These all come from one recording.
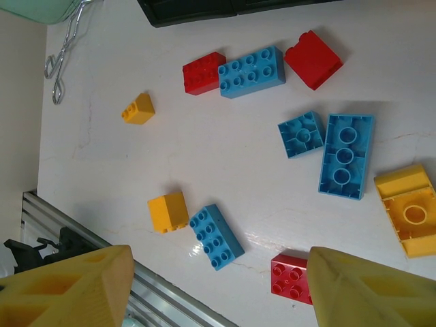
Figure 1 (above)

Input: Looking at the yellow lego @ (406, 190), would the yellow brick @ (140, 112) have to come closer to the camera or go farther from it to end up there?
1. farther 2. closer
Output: 2
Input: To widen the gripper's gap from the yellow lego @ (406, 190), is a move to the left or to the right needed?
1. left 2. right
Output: 1
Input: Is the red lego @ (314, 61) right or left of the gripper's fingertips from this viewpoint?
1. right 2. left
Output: 1
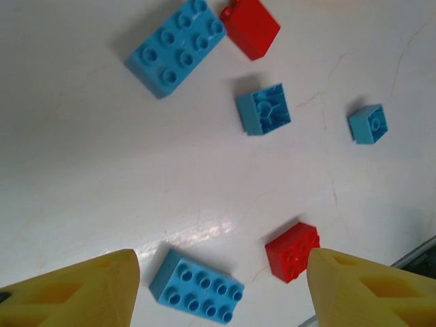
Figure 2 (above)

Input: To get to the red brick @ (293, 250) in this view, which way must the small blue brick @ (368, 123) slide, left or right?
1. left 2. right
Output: 1
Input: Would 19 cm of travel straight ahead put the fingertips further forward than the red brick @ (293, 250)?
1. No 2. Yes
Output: 2
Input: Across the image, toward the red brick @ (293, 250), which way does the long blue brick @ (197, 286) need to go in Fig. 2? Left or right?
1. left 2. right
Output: 2
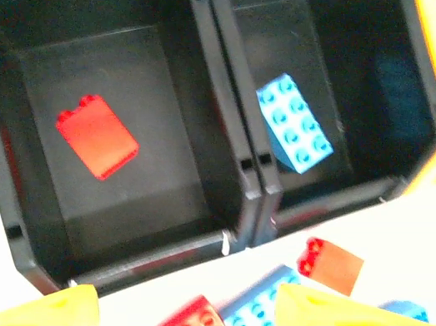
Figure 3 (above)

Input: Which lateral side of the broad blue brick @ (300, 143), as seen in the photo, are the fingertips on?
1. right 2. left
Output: 2
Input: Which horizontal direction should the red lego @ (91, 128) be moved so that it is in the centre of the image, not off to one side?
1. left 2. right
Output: 2
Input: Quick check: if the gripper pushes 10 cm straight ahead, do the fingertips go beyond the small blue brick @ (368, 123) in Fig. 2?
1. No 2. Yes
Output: 1
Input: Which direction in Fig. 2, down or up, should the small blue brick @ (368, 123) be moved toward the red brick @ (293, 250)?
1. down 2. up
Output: 1
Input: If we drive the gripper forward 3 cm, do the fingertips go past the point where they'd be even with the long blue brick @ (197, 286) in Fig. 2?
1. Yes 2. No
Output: 2
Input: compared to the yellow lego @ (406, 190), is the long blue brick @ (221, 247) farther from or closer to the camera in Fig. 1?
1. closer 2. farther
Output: 2
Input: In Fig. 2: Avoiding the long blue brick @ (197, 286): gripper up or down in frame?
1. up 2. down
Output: 1
